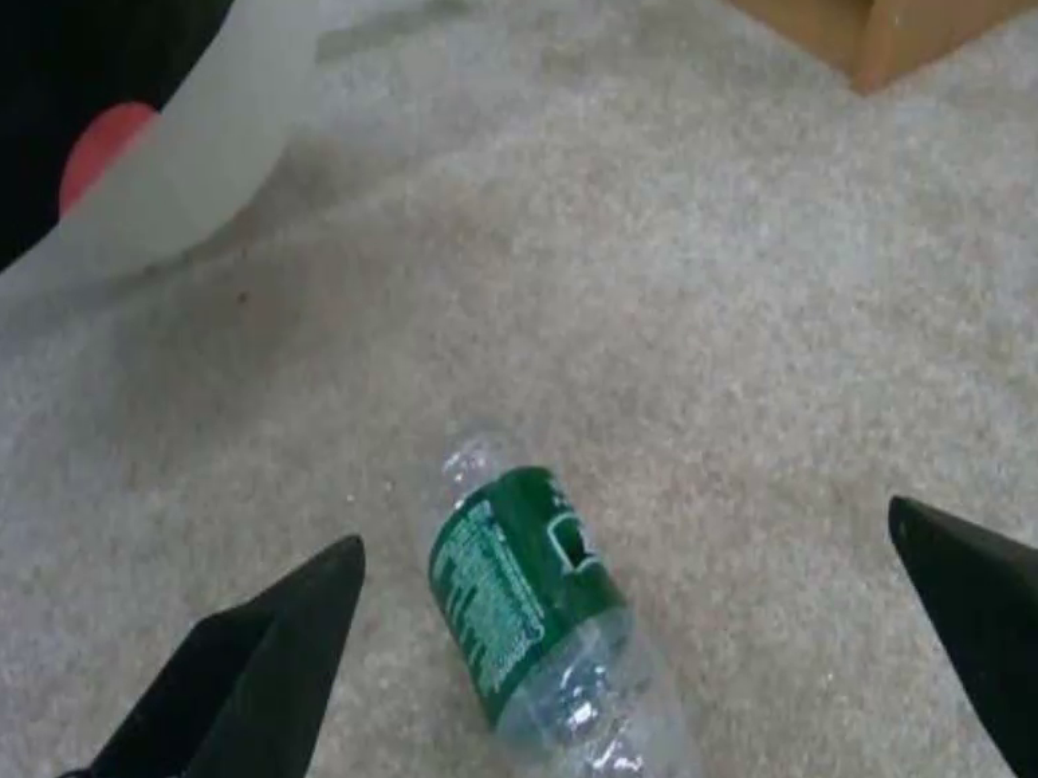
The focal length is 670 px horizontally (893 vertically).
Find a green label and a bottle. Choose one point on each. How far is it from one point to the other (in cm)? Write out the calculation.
Green label: pixel (521, 577), depth ≈ 22.2 cm
Bottle: pixel (574, 687), depth ≈ 21.2 cm
Difference in the image plane ≈ 3.1 cm
Depth difference = 22.2 - 21.2 = 1.0 cm
Total distance = sqrt(difference in the image plane^2 + depth difference^2) = sqrt(3.1^2 + 1.0^2) = 3.3 cm
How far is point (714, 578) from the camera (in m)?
0.295
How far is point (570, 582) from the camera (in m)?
0.223
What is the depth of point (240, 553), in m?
0.298
